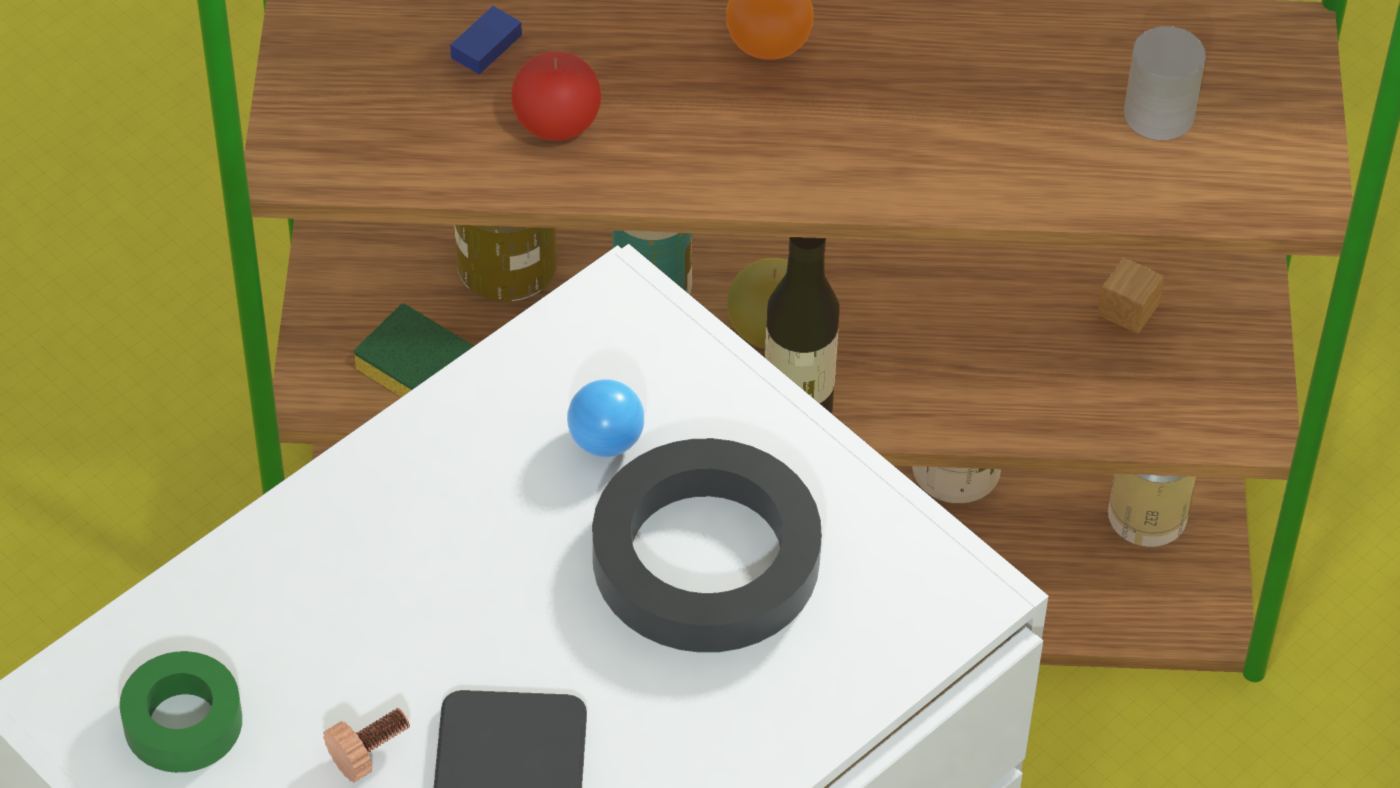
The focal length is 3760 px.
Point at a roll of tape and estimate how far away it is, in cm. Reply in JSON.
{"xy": [698, 611], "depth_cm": 184.1}
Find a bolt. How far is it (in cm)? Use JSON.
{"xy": [362, 742], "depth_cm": 178.9}
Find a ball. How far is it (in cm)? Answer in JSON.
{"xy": [605, 418], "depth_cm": 189.8}
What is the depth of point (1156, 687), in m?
3.43
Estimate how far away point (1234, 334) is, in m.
3.28
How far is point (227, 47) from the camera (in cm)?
281.3
